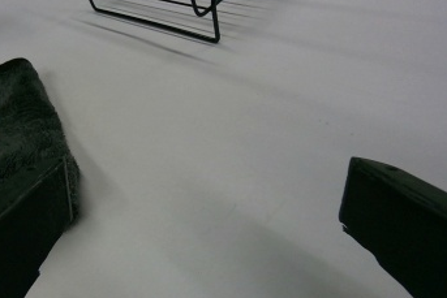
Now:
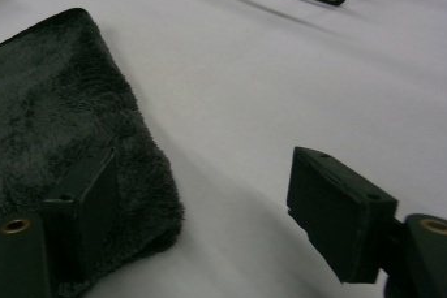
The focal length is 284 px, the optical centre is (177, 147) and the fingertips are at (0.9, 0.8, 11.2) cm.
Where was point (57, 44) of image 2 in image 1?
[2, 87]
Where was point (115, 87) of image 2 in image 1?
[43, 115]
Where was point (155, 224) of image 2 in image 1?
[69, 219]
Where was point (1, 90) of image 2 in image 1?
out of view
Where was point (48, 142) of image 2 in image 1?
out of view
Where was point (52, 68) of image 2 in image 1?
out of view
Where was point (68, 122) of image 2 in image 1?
[3, 143]
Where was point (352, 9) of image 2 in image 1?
[225, 45]
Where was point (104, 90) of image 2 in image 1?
[34, 117]
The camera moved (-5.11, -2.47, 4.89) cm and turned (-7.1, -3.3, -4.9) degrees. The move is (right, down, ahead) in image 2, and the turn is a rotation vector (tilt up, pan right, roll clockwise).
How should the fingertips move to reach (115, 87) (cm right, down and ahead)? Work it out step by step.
In image 1: (43, 115)
Lens distortion: small
With the camera's turn undone = (43, 115) rotated by (7.1, 3.3, 4.9) degrees = (64, 69)
Parallax in x = 64 - 115 = -51 px
Pixels from centre = 64 - 177 = -113 px
Depth = (focal length * move right - pixels from centre * move ahead) / parallax = (284 * (-5.11) - (-113) * 4.89) / (-51) = (-1451.24 - (-552.57)) / (-51) = -898.67 / (-51) = 17.6 cm
Right of the camera = (x - centre x) * depth / focal length = (115 - 177) * 17.6 / 284 = -3.8 cm
Down from the camera = (y - centre y) * depth / focal length = (87 - 147) * 17.6 / 284 = -3.7 cm
From the fingertips = (right, down, depth) - fingertips = (-3.8, -3.7, 17.6) - (0.9, 0.8, 11.2) = (-4.7, -4.5, 6.4) cm
Between the fingers? no
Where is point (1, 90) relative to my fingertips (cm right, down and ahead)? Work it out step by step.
In image 1: out of view, so can't triangulate
Estimated depth ≈ 19.6 cm
Right of the camera = (x - centre x) * depth / focal length = (1 - 177) * 19.6 / 284 = -12.1 cm
Down from the camera = (y - centre y) * depth / focal length = (90 - 147) * 19.6 / 284 = -3.9 cm
From the fingertips = (right, down, depth) - fingertips = (-12.1, -3.9, 19.6) - (0.9, 0.8, 11.2) = (-13.0, -4.7, 8.4) cm
Between the fingers? no
